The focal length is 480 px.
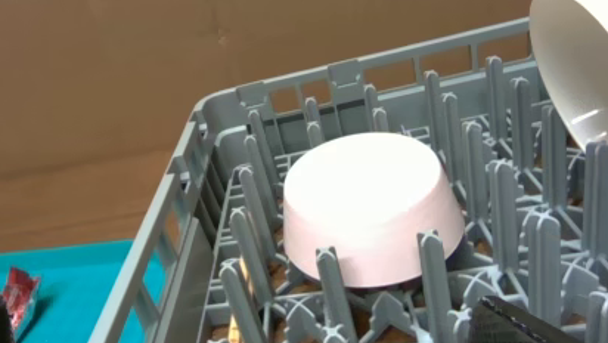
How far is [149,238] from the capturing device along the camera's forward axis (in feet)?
0.943

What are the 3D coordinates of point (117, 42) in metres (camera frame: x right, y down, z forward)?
(-0.238, -0.165, 0.578)

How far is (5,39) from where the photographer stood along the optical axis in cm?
57.7

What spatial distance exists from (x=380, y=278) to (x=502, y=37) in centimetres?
29.2

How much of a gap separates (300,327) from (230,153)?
0.226 metres

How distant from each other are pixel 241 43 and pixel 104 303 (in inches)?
13.38

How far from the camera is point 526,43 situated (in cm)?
47.4

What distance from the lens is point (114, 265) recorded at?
0.430 meters

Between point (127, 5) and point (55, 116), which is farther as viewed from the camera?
point (55, 116)

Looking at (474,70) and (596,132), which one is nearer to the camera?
(596,132)

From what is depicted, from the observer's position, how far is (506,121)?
448 mm

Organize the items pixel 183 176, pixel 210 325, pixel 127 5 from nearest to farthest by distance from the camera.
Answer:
pixel 210 325, pixel 183 176, pixel 127 5

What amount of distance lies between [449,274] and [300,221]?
98 millimetres

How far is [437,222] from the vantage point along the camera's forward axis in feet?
0.938

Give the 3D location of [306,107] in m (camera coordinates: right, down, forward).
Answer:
(0.001, -0.064, 0.478)

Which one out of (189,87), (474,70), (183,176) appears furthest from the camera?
(189,87)

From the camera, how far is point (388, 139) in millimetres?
335

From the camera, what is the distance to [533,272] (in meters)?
0.262

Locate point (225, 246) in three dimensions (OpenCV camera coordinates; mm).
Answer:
(-67, 62, 400)

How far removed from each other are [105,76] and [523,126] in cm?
48.5

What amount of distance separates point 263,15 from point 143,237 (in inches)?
14.05

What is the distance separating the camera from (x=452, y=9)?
0.555m

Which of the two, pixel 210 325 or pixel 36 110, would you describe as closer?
pixel 210 325
